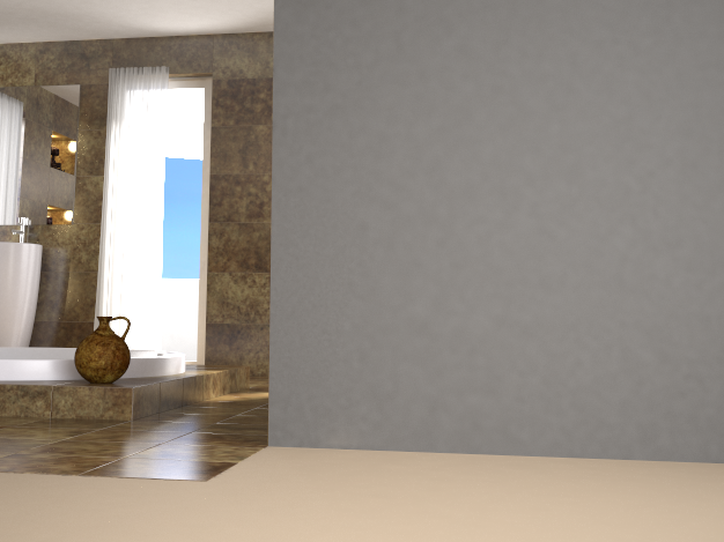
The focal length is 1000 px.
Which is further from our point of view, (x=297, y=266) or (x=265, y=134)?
(x=265, y=134)

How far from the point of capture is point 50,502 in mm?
2217

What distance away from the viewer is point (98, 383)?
4.14m

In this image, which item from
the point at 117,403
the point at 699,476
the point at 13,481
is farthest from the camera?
the point at 117,403

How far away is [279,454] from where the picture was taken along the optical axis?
10.1 feet

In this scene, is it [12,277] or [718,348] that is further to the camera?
[12,277]

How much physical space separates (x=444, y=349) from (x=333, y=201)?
578mm

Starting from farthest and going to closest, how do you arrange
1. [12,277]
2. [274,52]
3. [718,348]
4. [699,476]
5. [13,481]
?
[12,277]
[274,52]
[718,348]
[699,476]
[13,481]

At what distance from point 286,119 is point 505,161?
730 mm

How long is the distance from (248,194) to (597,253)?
437cm

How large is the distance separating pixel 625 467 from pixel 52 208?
545 centimetres

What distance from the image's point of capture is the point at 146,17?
6883 mm

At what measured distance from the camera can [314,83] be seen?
130 inches

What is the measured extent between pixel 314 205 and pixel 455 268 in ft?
1.62

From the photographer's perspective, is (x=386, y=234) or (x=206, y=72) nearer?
(x=386, y=234)

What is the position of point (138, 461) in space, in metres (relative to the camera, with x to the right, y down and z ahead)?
(-0.62, 0.52, 2.84)

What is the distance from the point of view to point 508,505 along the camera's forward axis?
2.33m

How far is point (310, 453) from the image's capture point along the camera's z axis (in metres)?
3.11

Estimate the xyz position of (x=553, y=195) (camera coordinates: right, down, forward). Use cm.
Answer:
(60, -24, 319)

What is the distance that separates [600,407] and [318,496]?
1.12m

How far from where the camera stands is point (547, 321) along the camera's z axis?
3.18m

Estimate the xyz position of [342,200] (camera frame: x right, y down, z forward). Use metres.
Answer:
(-0.06, -0.23, 3.27)

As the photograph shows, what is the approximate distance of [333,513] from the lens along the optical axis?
2.18 metres
